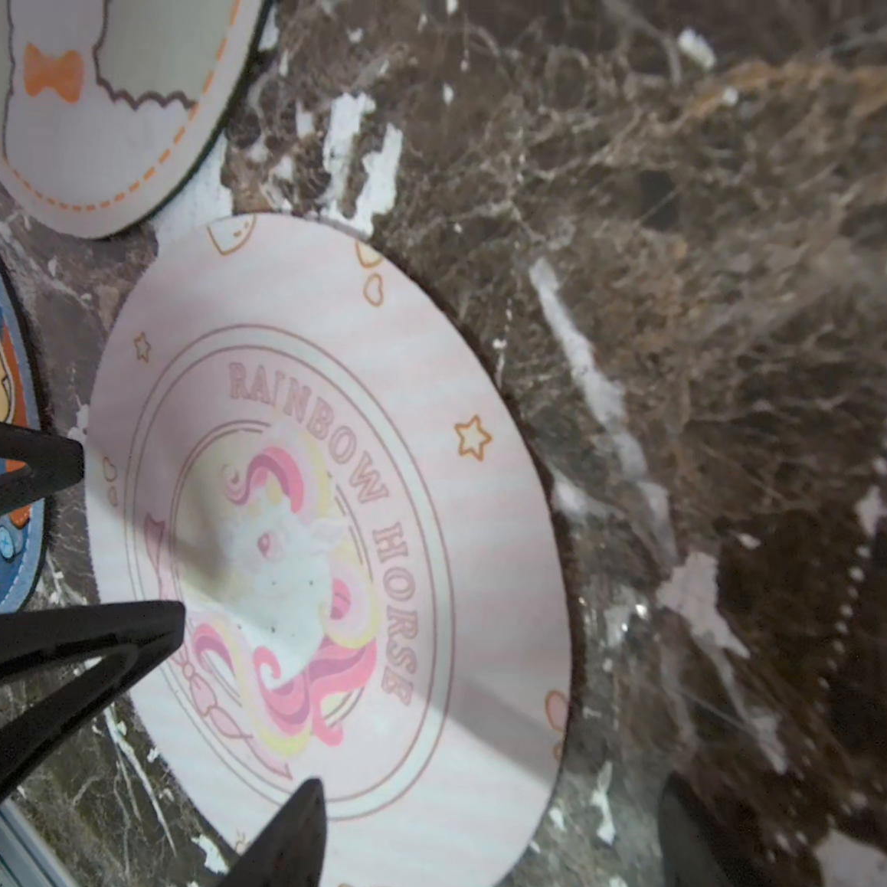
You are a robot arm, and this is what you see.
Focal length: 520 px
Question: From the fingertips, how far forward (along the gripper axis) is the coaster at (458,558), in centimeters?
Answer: about 3.1 cm

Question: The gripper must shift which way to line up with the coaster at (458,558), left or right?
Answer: left

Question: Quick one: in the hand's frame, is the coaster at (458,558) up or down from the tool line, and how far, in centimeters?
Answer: up by 1.9 cm

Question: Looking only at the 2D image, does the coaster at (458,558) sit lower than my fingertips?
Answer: no

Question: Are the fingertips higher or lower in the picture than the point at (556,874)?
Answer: higher

